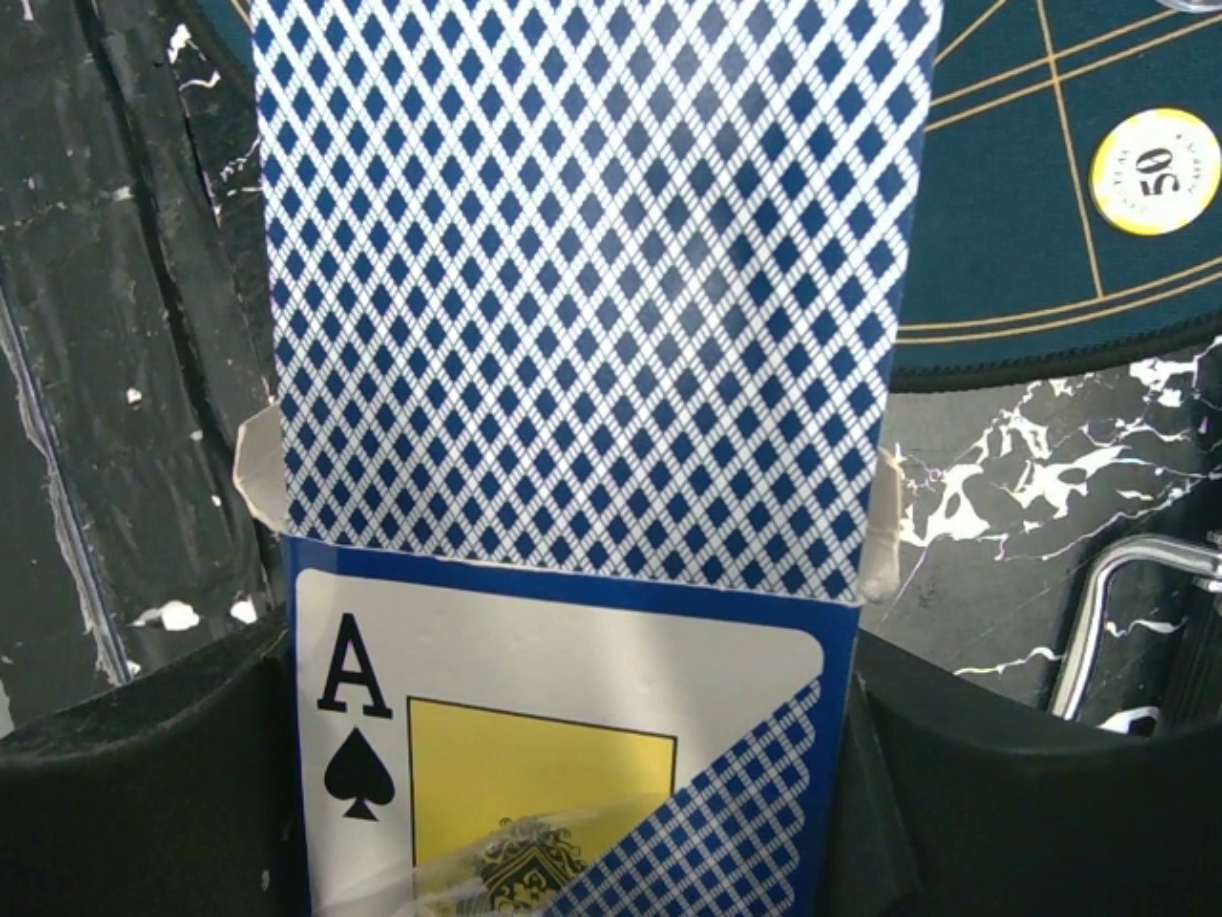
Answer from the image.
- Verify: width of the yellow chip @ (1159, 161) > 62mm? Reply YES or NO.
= NO
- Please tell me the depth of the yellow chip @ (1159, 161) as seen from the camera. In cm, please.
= 27.0
